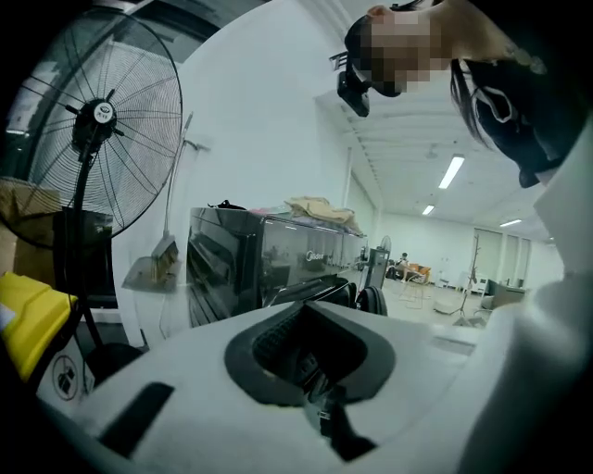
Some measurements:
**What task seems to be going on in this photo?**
Unclear; someone is leaning over near the camera

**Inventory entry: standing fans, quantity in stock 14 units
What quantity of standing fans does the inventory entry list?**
14 units

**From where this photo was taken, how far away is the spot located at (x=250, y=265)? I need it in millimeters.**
~159 mm

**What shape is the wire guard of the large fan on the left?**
The fan's wire guard is round.

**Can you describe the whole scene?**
This is a wide-angle view of a bright indoor room with white walls and long ceiling lights. A large fan and a yellow object are on the left, and a shiny black appliance with fabric on top stands near the middle. A person in dark clothing leans in from the upper right, and some furniture is visible in the background.

